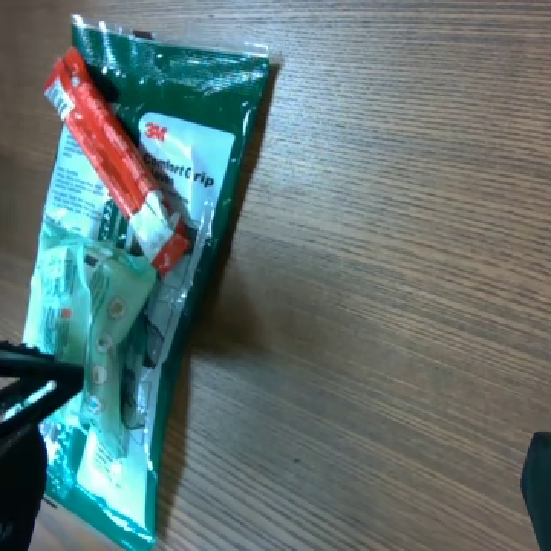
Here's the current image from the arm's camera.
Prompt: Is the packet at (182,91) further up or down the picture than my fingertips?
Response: up

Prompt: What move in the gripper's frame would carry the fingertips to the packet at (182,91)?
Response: left 56 millimeters, up 50 millimeters, forward 209 millimeters

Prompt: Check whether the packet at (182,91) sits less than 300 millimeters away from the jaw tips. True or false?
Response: true

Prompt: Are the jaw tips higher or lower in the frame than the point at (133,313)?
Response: lower

